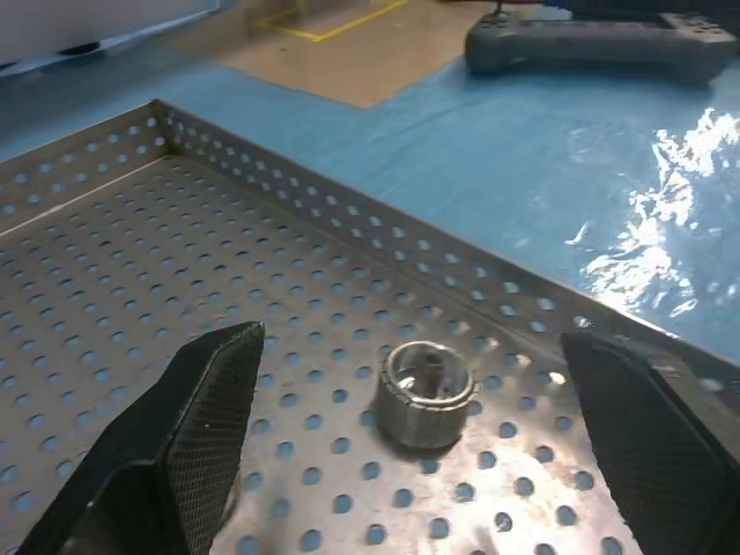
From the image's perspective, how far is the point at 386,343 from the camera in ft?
0.679

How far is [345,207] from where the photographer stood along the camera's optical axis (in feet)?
0.802

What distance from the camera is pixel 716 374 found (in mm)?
153

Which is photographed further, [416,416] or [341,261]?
[341,261]

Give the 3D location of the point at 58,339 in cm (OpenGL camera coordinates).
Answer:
(-15.5, -2.8, -22.2)

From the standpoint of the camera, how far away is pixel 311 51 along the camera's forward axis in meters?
0.489

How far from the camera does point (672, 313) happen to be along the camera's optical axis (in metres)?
0.209

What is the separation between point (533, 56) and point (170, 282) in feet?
1.189

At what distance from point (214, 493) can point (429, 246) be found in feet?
0.532

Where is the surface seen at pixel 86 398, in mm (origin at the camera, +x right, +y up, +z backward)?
(-126, -50, -197)

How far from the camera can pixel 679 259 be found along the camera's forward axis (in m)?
0.234

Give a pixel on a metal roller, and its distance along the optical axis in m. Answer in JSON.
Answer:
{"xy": [427, 392], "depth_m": 0.163}

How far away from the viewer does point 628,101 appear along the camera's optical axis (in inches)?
14.31

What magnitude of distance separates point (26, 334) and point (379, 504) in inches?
7.69

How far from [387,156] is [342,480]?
0.745 ft

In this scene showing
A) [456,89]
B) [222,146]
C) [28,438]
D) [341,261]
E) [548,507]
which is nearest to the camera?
[548,507]

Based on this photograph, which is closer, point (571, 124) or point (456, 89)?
point (571, 124)

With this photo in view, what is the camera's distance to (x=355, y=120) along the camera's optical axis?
0.367 metres
